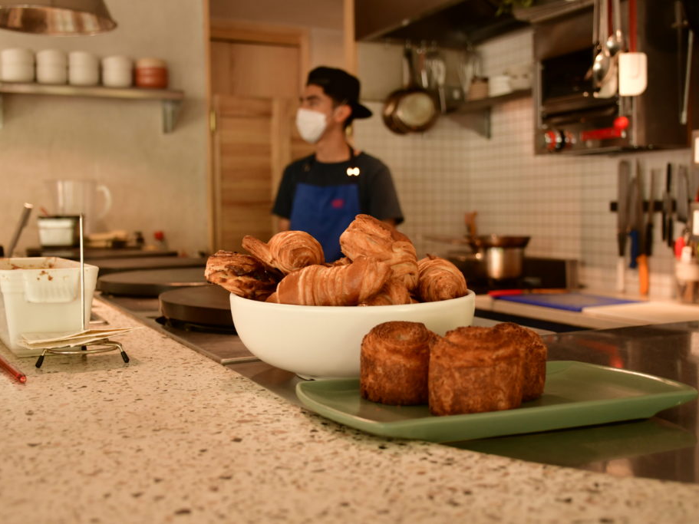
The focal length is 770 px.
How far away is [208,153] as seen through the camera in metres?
4.43

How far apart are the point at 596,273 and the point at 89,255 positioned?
2.22 meters

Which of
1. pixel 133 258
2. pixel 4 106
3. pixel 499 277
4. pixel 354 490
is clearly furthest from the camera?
pixel 4 106

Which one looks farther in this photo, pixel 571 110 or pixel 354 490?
pixel 571 110

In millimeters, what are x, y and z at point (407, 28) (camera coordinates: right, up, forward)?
(299, 1195, 3963)

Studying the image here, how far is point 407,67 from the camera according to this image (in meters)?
4.08

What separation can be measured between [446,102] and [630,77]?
1505 mm

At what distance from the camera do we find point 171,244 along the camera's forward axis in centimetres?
441

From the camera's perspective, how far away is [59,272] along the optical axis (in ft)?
3.37

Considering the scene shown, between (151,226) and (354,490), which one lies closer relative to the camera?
(354,490)

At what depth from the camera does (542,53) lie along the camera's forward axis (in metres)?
3.25

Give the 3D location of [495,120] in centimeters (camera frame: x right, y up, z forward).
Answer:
(80, 78, 425)

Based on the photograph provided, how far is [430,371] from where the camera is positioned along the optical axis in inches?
26.2

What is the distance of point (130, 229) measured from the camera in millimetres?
4274

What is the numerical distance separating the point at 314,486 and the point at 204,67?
414 centimetres

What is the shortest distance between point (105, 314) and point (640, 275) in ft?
8.07

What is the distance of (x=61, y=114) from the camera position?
411cm

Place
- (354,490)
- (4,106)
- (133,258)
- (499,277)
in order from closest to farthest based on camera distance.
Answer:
1. (354,490)
2. (133,258)
3. (499,277)
4. (4,106)

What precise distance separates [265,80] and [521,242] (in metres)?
3.12

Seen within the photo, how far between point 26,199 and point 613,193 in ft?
9.59

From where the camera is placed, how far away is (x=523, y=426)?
64cm

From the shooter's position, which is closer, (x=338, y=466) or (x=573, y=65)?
(x=338, y=466)

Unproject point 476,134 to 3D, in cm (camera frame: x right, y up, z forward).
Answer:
(71, 72, 436)
